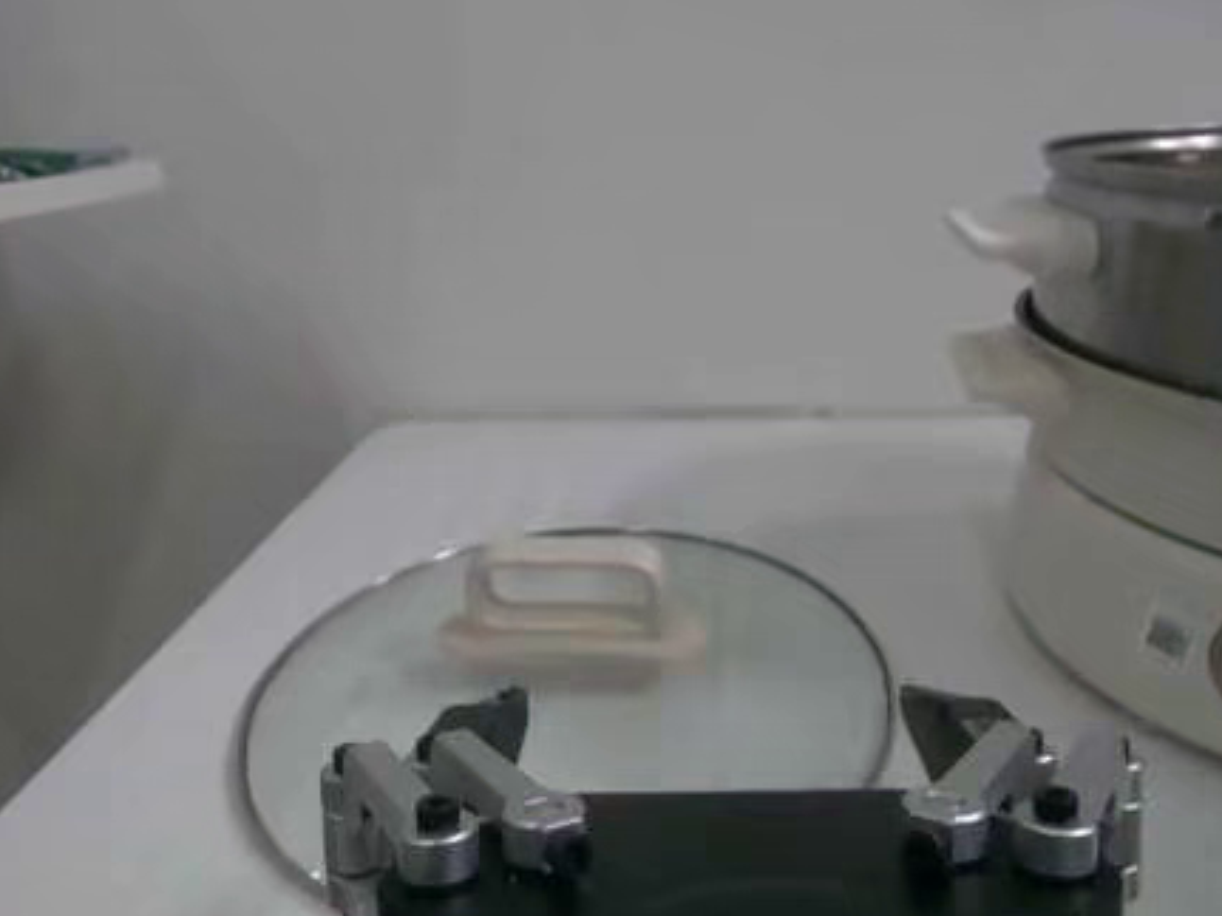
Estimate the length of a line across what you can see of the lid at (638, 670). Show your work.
True span ≈ 28.5 cm
Opposite edges: (243, 736), (870, 632)
Apparent span = √((870 - 243)² + (736 - 632)²) = 636 px
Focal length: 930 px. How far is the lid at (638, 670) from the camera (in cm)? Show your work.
Distance from the camera = focal length · true span / apparent span = 930 · 28.5 / 636 = 41.7 cm
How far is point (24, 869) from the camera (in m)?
0.332
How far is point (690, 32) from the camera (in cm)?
63.0
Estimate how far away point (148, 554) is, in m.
0.822
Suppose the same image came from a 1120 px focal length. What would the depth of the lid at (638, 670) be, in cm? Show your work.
Distance from the camera = focal length · true span / apparent span = 1120 · 28.5 / 636 = 50.2 cm
